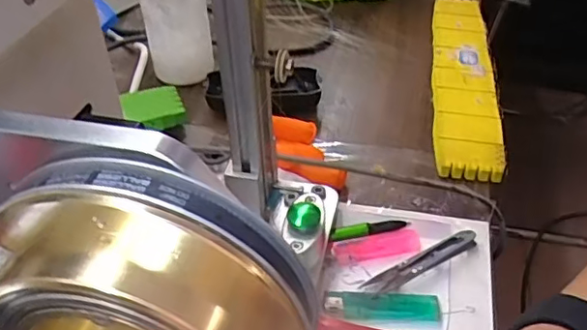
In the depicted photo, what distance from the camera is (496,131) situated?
52.6 centimetres

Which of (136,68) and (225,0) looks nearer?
(225,0)

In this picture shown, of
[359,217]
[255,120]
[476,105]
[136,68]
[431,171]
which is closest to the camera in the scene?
[255,120]

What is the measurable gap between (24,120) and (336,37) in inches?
20.35

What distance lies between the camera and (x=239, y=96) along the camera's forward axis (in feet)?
1.227

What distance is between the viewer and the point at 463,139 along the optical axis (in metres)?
0.518

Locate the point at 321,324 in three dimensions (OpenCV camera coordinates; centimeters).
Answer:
(1.9, 10.5, 37.6)

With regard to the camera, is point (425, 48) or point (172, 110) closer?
point (172, 110)

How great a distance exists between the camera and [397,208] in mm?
469

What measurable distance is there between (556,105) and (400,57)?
0.977 metres

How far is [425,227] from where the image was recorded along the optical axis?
1.446 feet

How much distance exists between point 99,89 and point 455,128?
308 millimetres

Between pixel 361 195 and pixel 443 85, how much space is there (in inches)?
6.83

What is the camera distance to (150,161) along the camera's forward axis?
19.0 centimetres

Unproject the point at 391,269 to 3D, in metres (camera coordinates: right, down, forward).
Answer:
(0.071, 0.076, 0.414)

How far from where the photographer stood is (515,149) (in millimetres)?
1552

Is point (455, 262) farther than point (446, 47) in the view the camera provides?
No

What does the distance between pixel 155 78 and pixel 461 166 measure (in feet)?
1.090

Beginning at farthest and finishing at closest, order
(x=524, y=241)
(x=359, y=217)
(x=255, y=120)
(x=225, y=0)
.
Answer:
(x=524, y=241)
(x=359, y=217)
(x=255, y=120)
(x=225, y=0)

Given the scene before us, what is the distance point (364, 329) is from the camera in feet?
1.204

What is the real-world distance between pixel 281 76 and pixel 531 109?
1271 millimetres

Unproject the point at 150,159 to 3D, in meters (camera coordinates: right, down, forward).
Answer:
(-0.046, -0.002, 0.190)

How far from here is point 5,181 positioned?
0.714 feet
